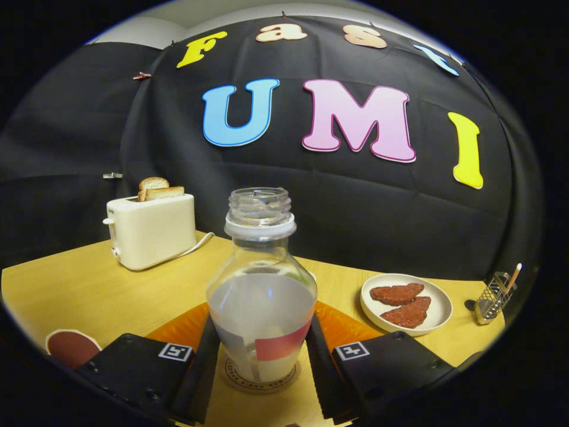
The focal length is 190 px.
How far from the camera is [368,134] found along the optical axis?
0.483 m

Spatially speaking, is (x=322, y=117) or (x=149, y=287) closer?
(x=149, y=287)

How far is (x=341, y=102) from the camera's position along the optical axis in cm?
48.5

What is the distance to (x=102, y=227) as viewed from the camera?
2.324ft

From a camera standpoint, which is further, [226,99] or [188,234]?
[226,99]

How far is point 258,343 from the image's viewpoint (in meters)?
0.079

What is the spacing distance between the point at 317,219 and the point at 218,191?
35.4 cm

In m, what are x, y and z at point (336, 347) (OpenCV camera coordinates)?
(0.027, 0.071, 0.068)

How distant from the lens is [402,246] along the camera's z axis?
49.5 centimetres

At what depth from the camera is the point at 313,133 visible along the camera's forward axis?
0.527 m

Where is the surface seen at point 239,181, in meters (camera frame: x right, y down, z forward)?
(-0.145, -0.120, 0.615)

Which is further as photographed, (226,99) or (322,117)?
(226,99)

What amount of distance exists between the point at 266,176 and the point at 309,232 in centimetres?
23.3

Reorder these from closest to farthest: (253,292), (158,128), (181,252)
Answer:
1. (253,292)
2. (181,252)
3. (158,128)

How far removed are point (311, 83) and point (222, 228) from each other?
656 millimetres

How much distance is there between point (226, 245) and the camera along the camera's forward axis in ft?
1.778

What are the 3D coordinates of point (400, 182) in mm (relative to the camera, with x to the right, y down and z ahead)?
(332, -102, 478)

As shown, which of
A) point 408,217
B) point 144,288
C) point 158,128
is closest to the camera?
point 144,288

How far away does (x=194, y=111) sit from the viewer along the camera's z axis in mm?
631

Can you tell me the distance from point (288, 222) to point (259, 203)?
17 mm

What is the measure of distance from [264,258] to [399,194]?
52.7cm

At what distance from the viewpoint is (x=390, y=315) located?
0.757ft

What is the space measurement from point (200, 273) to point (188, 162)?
0.530 metres
